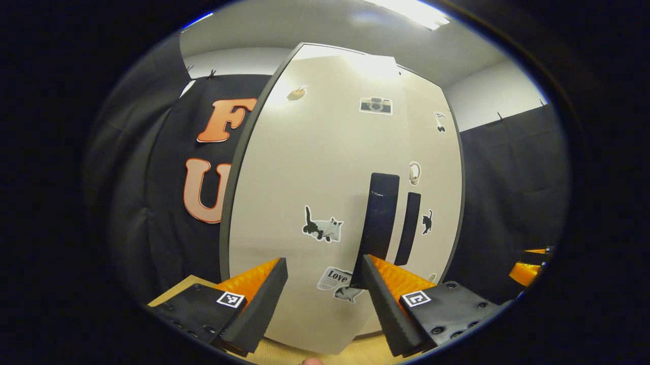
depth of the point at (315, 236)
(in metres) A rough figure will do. I'd estimate 0.25 m.
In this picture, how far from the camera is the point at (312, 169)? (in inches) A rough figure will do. The depth is 10 in.
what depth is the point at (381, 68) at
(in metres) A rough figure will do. The point at (381, 68) sits about 0.34 m away.
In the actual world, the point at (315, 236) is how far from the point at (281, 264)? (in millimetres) Around 117 mm.
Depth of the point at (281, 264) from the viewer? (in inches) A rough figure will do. 5 in from the camera.
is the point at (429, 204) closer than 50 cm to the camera yes
